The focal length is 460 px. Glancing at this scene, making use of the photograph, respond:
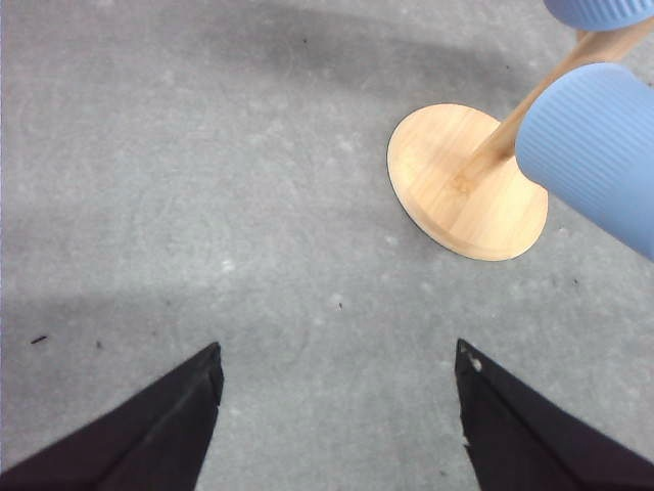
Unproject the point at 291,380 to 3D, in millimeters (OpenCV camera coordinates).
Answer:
(-30, 84, 288)

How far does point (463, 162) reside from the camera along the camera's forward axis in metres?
0.401

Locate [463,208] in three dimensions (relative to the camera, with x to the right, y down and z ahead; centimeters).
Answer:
(10.0, -3.0, 37.9)

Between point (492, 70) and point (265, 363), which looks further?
point (492, 70)

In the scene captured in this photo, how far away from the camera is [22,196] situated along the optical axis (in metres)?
0.281

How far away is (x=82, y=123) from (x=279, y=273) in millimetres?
167

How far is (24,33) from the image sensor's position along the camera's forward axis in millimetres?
328

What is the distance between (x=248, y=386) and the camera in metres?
0.278

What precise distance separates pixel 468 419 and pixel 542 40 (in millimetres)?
556

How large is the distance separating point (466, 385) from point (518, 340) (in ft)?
0.867

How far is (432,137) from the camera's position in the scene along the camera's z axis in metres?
0.403

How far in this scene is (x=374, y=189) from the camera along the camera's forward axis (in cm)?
37.3

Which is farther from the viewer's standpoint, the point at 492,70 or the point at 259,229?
the point at 492,70

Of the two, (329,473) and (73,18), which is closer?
(329,473)

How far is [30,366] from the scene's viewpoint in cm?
24.6

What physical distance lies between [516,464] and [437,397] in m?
0.233

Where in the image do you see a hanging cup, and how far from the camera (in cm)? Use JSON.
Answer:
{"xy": [598, 153], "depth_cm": 21.8}

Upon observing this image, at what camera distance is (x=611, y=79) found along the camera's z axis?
0.745ft
